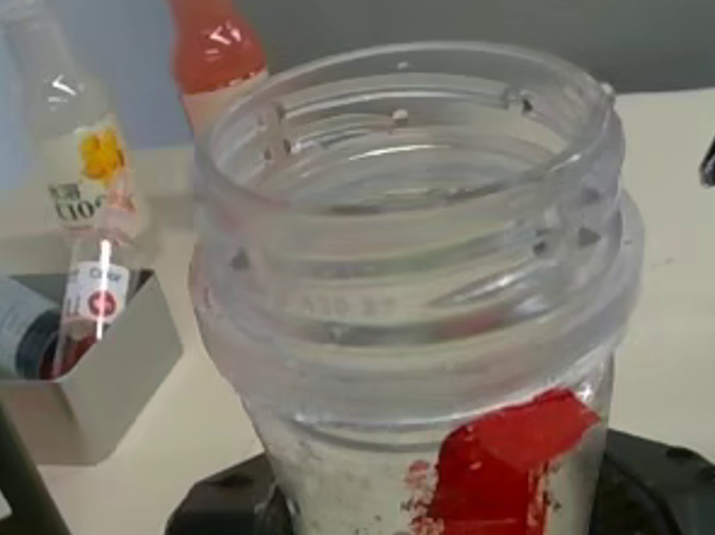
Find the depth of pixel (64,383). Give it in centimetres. ~46.0 centimetres
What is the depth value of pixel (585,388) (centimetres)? ~7.6 centimetres
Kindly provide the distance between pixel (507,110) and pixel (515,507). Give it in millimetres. ~35 millimetres
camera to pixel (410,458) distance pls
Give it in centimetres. ~7.5 centimetres
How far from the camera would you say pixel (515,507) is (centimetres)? ~7.6 centimetres
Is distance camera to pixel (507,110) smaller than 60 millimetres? no
